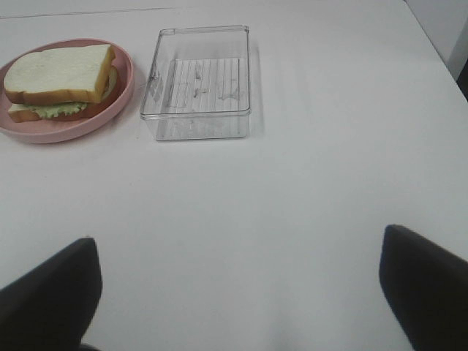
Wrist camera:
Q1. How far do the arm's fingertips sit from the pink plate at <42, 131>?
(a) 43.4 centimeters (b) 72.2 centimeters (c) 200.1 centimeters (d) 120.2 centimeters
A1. (a) 43.4 centimeters

